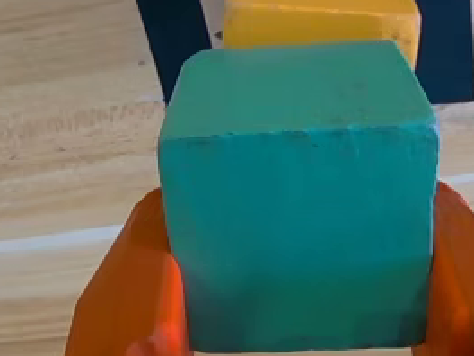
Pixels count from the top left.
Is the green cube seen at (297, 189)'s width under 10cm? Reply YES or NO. YES.
